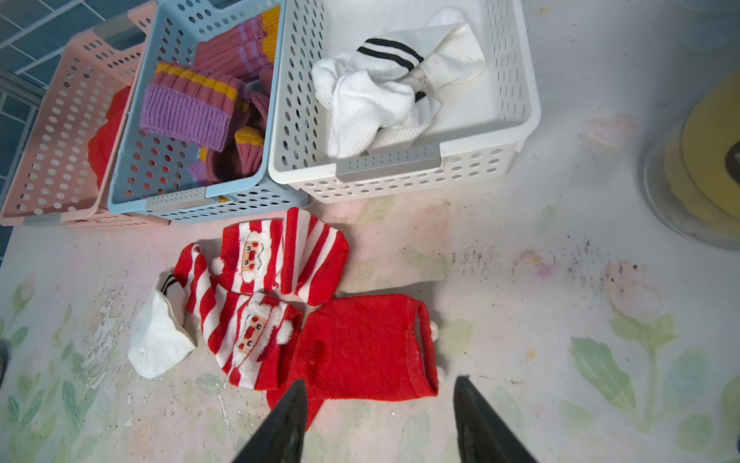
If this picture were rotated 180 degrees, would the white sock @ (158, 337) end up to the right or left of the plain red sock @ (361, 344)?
right

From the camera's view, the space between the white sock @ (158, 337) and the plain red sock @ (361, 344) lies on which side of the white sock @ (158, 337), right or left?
right

